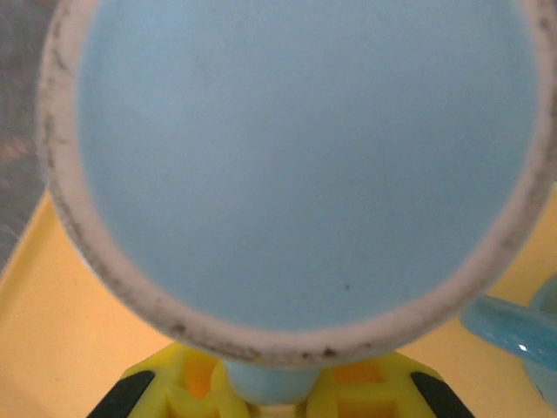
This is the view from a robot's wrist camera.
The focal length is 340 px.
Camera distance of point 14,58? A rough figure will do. 21 cm
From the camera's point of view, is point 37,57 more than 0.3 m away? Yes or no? no
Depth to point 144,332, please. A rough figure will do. 19 cm
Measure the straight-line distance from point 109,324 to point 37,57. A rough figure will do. 17 cm
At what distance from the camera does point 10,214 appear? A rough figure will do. 21 cm
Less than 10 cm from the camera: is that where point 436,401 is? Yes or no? yes
